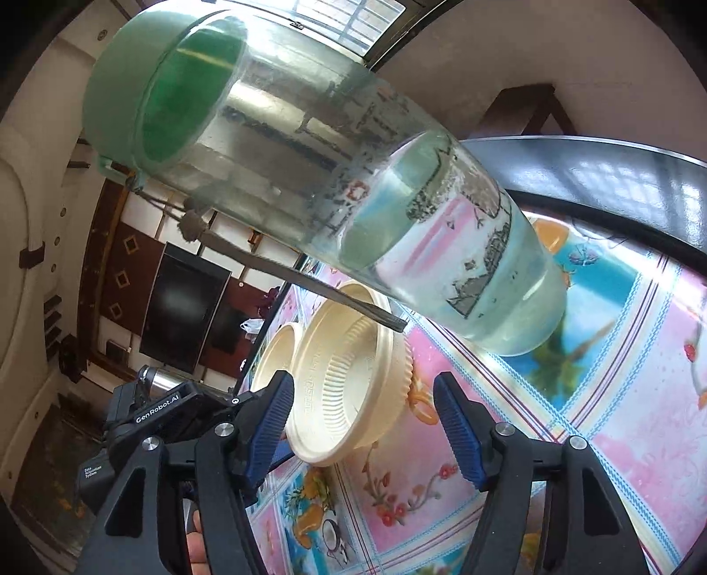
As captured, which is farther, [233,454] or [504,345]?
[504,345]

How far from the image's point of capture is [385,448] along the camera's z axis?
17.1 centimetres

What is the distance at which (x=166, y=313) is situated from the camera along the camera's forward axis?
2.144 meters

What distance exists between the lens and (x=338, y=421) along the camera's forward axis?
0.225 m

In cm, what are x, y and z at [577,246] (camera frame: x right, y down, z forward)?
(12.0, -3.2, 11.2)

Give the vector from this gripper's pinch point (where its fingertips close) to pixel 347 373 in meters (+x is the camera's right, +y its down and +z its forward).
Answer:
(-0.013, 0.029, 0.122)

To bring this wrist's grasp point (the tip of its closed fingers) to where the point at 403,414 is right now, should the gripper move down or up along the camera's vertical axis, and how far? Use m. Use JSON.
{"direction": "down", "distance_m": 0.038}

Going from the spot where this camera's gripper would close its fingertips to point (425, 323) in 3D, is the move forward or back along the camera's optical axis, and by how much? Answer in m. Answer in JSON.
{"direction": "forward", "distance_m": 0.064}

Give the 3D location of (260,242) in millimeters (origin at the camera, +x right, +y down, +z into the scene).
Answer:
(-909, -562, 2312)

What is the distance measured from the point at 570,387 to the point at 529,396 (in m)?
0.022

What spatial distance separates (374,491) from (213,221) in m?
2.517

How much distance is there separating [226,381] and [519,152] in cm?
323.4

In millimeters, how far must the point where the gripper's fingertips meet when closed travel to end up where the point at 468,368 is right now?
63

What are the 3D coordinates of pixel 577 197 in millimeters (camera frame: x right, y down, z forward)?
(133, -65, 118)

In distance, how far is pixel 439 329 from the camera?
17.8 centimetres

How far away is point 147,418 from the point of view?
0.115 metres

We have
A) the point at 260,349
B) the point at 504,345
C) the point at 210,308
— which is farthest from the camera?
the point at 210,308

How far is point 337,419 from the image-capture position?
0.227m

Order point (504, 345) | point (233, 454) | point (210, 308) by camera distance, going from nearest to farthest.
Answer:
1. point (233, 454)
2. point (504, 345)
3. point (210, 308)

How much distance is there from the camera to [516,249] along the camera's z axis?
91 mm

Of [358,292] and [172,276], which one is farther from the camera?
[172,276]

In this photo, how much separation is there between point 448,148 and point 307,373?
0.758 ft

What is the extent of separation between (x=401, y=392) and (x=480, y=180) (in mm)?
136

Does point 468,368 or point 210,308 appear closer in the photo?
point 468,368

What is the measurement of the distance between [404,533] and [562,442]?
0.354 ft

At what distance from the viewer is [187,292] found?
7.033 ft

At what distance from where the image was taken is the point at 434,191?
0.074 m
